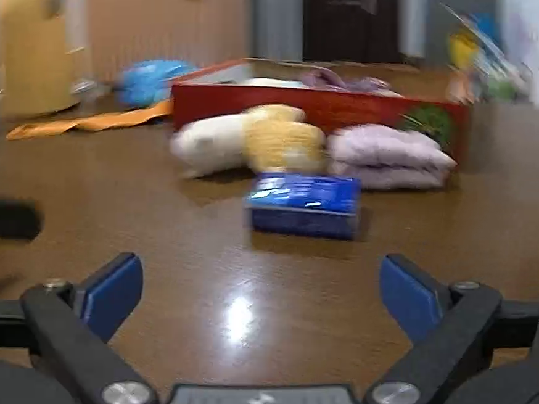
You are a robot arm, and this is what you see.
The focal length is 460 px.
Distance, the yellow thermos at [31, 40] to the red cardboard box at [320, 108], in mm?
=> 470 mm
What depth does the camera see the red cardboard box at [320, 108] at, in mm?
=> 439 mm
Which one is more in the foreground, the yellow thermos at [31, 40] or the folded lilac towel at [388, 156]?
=> The folded lilac towel
How long is the blue tissue pack at [303, 203] in reality, in mm?
=> 76 mm
